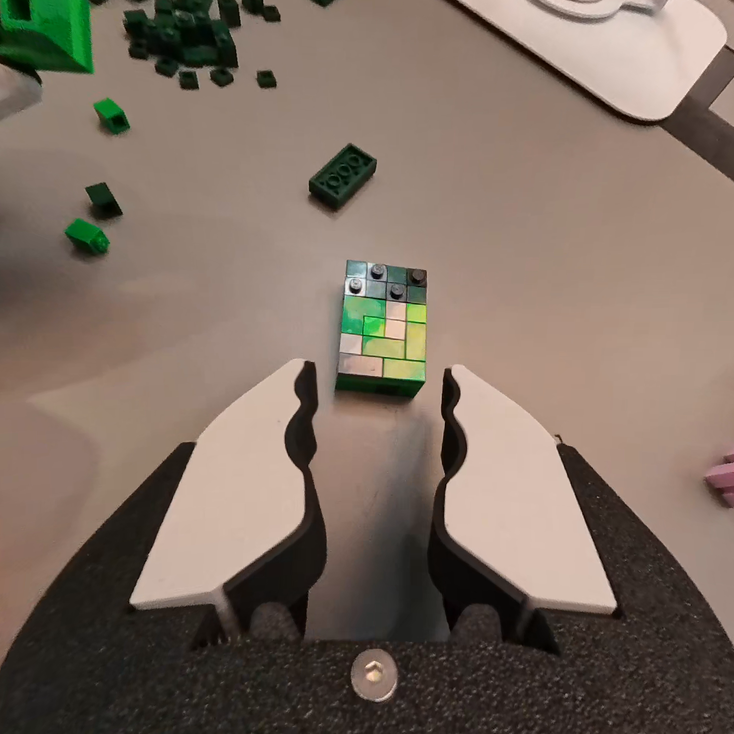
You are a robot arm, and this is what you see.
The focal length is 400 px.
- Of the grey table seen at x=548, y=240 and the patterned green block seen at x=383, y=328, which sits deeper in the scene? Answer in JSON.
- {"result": "grey table"}
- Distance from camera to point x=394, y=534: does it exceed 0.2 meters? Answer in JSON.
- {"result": false}
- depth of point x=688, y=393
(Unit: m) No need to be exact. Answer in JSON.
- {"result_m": 0.18}
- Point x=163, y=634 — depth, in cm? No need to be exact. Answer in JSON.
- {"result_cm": 5}
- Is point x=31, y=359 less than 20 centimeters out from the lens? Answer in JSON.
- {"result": true}
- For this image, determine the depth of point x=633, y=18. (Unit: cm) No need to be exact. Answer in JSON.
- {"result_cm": 29}
